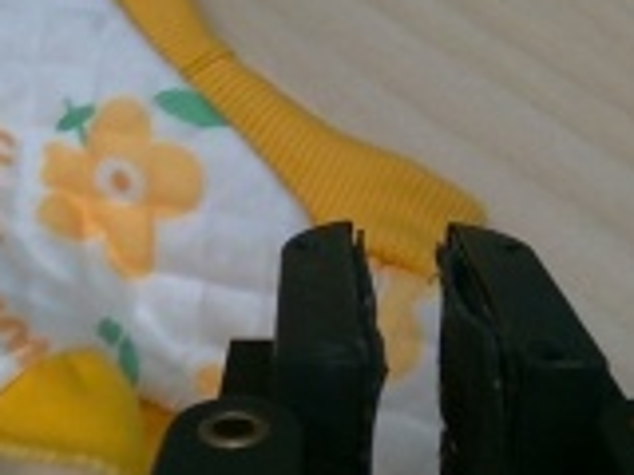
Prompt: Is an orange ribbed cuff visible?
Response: Yep.

